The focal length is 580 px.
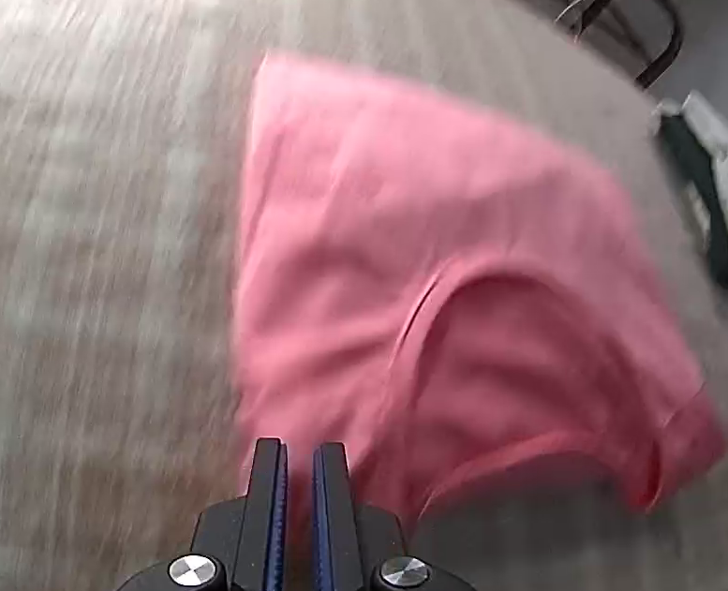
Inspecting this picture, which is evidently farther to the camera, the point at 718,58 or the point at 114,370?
the point at 718,58

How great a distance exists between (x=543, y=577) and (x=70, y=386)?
19.8 centimetres

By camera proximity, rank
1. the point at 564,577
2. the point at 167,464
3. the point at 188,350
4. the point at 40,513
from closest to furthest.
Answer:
the point at 40,513
the point at 167,464
the point at 188,350
the point at 564,577

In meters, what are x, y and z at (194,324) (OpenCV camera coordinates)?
(-0.059, 0.010, 0.195)

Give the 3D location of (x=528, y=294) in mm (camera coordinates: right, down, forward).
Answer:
(68, -1, 233)

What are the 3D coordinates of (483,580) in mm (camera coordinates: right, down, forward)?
(48, 108, 200)

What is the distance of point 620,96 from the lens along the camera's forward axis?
1.862 ft

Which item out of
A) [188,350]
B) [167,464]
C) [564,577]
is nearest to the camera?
[167,464]

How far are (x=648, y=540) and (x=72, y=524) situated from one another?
0.268 m

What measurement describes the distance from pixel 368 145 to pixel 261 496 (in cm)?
17.8

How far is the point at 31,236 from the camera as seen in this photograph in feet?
0.589

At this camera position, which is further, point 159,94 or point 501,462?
point 159,94

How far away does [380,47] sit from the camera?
1.144ft

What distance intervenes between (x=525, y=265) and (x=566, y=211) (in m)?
0.063

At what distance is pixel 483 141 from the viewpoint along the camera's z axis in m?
0.281

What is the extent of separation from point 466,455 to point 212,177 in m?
0.148

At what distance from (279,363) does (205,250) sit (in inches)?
2.34

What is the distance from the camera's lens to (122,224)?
200 millimetres

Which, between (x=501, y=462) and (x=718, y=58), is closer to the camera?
(x=501, y=462)

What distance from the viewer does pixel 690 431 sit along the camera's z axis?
0.841 ft

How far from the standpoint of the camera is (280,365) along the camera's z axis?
181 millimetres

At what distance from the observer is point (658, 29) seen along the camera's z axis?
1.486 metres

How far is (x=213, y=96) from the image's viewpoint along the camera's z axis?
0.254 m
